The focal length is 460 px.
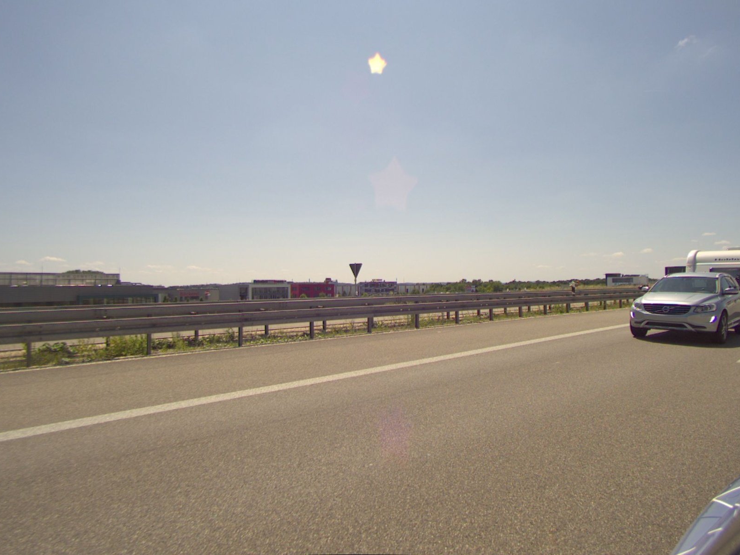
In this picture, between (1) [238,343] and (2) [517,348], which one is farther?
(1) [238,343]

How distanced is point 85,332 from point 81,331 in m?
0.07

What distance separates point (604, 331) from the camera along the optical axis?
1260 cm

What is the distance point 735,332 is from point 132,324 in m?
14.8

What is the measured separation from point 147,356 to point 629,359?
8856 mm

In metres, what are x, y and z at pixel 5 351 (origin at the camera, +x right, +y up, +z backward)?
(-7.73, -1.50, -9.57)

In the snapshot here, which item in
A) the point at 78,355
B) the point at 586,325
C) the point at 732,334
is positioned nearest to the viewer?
the point at 78,355

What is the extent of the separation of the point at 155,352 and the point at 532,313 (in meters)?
14.8

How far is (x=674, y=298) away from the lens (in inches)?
432

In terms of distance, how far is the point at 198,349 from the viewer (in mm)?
9679

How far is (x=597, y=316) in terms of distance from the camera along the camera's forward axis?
17424mm

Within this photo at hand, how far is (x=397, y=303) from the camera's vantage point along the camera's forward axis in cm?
1660

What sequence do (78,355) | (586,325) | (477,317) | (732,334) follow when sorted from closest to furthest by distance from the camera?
(78,355) < (732,334) < (586,325) < (477,317)

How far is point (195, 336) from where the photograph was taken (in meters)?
12.0

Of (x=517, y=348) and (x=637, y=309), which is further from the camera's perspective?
(x=637, y=309)

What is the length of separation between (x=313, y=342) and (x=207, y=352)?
2304 millimetres

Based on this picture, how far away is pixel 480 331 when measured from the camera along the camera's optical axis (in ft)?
40.6

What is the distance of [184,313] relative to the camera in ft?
38.3

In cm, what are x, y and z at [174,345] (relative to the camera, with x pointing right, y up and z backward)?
(-459, -153, -1069)

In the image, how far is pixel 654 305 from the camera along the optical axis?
11331mm

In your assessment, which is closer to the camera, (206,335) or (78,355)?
(78,355)

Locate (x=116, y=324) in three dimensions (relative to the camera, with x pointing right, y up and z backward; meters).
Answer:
(-4.81, -0.85, -8.61)

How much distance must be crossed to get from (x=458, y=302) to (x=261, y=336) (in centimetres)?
659
